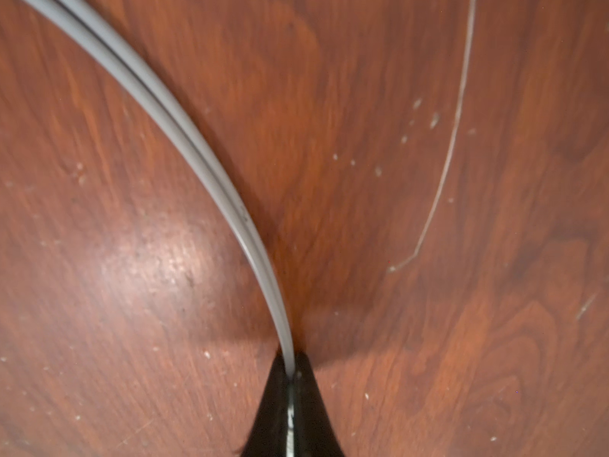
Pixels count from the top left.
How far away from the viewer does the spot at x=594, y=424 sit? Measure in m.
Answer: 0.128 m.
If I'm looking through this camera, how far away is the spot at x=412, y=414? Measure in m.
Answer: 0.116 m.
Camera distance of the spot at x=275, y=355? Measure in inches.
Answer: 3.7 in.
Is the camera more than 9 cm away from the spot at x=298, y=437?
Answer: No.
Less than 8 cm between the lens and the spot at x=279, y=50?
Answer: Yes.
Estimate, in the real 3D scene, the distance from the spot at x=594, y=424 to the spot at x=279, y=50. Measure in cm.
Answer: 19.7 cm.
